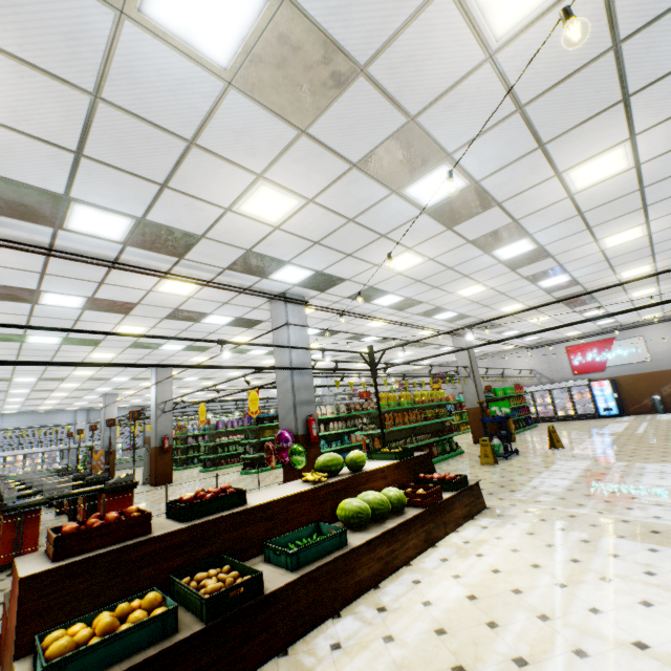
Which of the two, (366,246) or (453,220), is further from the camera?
(366,246)

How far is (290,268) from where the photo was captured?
7148 millimetres

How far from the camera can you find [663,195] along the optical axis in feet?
19.9

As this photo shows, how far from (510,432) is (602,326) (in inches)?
499

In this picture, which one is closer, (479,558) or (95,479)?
(479,558)

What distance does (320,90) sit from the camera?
3354mm

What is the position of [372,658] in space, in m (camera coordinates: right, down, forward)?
(0.29, 2.50, 2.60)

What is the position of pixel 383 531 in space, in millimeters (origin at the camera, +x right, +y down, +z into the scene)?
(567, 2323, 3986)

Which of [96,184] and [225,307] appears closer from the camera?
[96,184]

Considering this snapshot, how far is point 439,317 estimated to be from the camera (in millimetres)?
12547

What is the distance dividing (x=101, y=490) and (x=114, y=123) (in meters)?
6.99

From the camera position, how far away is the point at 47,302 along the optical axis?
7328 millimetres

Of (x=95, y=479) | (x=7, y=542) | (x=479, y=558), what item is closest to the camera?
(x=479, y=558)

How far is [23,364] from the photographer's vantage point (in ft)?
12.7

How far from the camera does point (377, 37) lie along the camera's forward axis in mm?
2939

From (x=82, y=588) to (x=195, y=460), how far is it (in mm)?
18831

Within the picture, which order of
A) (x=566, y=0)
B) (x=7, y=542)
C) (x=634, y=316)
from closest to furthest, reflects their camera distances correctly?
(x=566, y=0) < (x=7, y=542) < (x=634, y=316)

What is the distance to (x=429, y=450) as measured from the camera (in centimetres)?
1122

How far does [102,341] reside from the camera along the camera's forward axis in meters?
10.5

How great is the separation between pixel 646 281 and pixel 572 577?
11982 mm

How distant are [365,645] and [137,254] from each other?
626 centimetres

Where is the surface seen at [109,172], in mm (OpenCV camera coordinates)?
(-2720, -1963, 4039)

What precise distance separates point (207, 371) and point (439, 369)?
1792 centimetres
